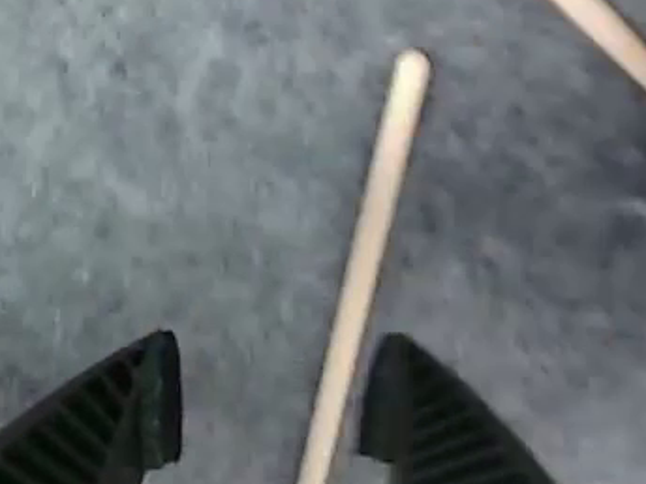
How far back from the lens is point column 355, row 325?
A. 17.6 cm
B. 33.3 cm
A

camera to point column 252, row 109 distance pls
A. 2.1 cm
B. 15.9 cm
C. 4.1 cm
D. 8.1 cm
B

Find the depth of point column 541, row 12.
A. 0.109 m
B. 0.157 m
B

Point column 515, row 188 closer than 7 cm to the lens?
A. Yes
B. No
B

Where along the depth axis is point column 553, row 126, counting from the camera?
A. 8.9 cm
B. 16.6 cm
B

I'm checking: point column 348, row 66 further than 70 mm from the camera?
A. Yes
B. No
A

